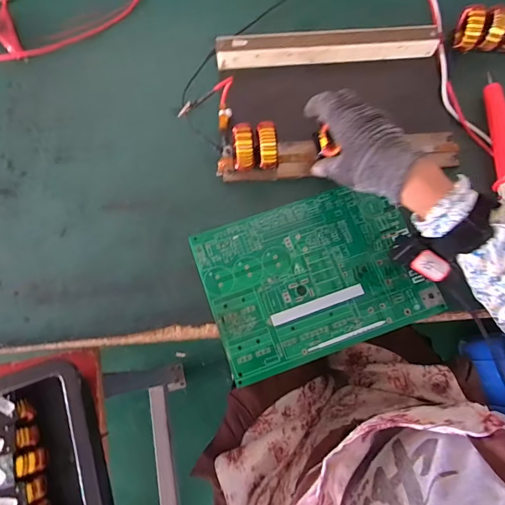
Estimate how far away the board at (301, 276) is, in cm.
44.0
